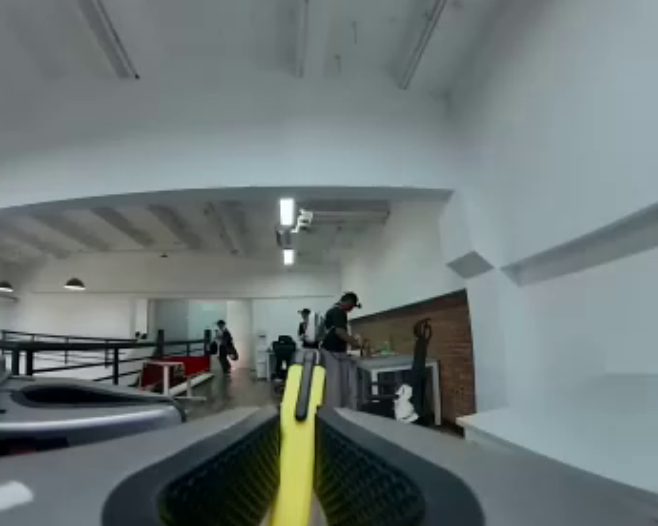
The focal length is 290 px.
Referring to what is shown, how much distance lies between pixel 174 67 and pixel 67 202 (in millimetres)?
1473

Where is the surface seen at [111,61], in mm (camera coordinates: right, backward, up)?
(-1795, -1765, 1720)

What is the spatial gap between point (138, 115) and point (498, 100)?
2.73 m

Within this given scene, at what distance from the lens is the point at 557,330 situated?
1.51 metres

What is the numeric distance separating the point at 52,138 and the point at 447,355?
4.38 metres

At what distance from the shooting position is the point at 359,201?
4.32 meters

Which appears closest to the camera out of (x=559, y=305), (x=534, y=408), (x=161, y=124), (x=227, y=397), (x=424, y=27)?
(x=534, y=408)

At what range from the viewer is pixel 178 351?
4948 millimetres

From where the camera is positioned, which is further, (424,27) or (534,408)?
(424,27)

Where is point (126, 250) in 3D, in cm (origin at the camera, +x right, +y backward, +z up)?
(-436.1, -541.1, 29.0)

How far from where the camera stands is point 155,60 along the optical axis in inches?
77.00

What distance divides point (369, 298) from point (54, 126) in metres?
5.14

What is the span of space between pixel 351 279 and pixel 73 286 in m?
6.08

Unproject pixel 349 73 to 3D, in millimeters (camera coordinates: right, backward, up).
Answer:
(199, -2261, 1649)

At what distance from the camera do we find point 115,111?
1.92 meters

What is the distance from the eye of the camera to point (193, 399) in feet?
12.79

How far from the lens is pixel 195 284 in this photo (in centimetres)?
556.0

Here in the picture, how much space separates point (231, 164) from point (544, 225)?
205.2cm

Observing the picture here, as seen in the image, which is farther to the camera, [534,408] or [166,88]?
[166,88]

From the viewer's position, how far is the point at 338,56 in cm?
216.0

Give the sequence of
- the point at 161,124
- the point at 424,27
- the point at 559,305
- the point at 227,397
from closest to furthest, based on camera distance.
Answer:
1. the point at 559,305
2. the point at 424,27
3. the point at 161,124
4. the point at 227,397

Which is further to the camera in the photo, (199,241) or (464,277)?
(199,241)

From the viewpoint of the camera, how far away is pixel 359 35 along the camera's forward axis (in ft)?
6.42
